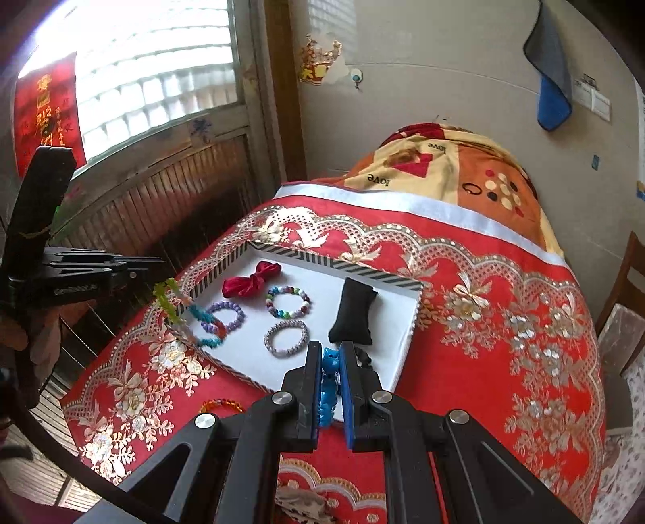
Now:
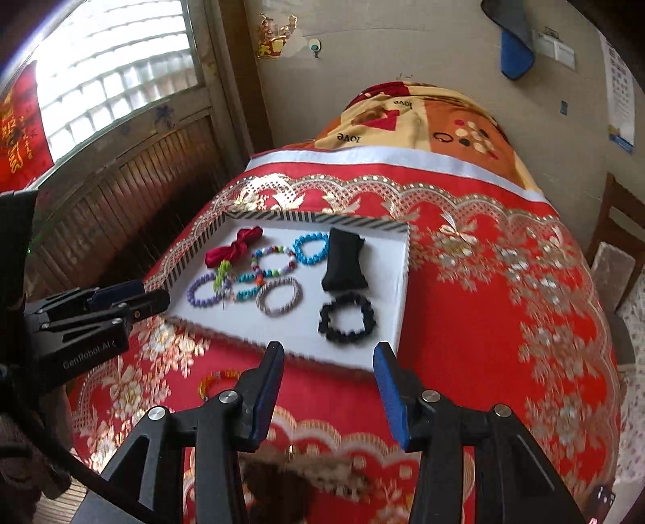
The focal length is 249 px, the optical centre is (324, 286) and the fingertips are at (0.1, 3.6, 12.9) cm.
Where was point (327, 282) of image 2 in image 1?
[334, 333]
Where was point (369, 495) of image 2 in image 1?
out of view
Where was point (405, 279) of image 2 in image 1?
[409, 339]
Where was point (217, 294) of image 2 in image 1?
[229, 324]
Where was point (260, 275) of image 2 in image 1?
[272, 314]
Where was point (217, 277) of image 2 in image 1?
[232, 308]
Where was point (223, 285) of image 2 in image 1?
[236, 316]
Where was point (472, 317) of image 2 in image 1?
[467, 384]
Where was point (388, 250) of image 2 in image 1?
[398, 306]
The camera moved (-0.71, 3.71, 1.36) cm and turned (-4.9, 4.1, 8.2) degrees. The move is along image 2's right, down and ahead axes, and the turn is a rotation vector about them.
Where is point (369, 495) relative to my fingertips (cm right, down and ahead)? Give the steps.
Match in image 1: out of view, so can't triangulate
Depth by eye ≈ 16.1 cm
Right of the camera ≈ 4.0 cm
Down from the camera ≈ 18.7 cm
From the fingertips = (right, down, depth) - fingertips = (4.0, 18.7, 16.1) - (0.1, 3.6, 12.9) = (3.9, 15.1, 3.2) cm
Between the fingers? no
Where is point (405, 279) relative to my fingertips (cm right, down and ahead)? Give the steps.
Match in image 1: (409, 339)
Lens distortion: too large to triangulate
Depth by eye ≈ 27.4 cm
Right of the camera ≈ 9.2 cm
Down from the camera ≈ -0.8 cm
From the fingertips = (right, down, depth) - fingertips = (9.2, -0.8, 27.4) - (0.1, 3.6, 12.9) = (9.1, -4.4, 14.5) cm
Between the fingers? no
